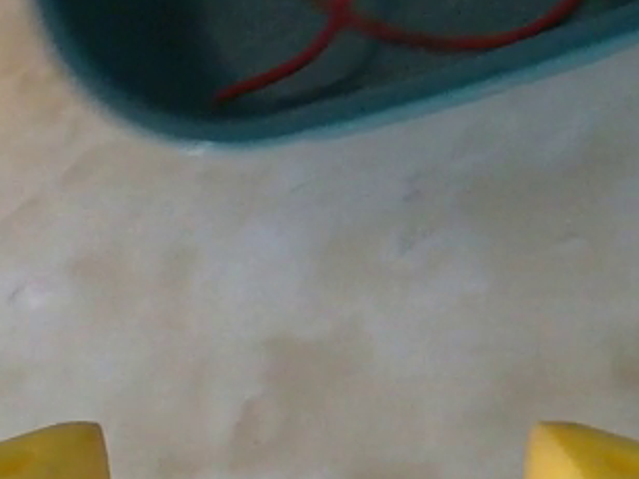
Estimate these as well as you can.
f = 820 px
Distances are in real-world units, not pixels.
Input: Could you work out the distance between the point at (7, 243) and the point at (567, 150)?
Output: Just about 165 mm.
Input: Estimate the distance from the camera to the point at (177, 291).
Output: Estimated at 231 mm.
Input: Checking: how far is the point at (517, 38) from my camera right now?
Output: It's roughly 203 mm from the lens.
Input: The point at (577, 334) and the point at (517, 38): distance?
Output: They're about 75 mm apart.
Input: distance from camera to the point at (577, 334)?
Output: Close to 202 mm.
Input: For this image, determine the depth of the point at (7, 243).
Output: Somewhere near 248 mm.
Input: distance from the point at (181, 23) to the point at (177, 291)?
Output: Estimated: 75 mm.
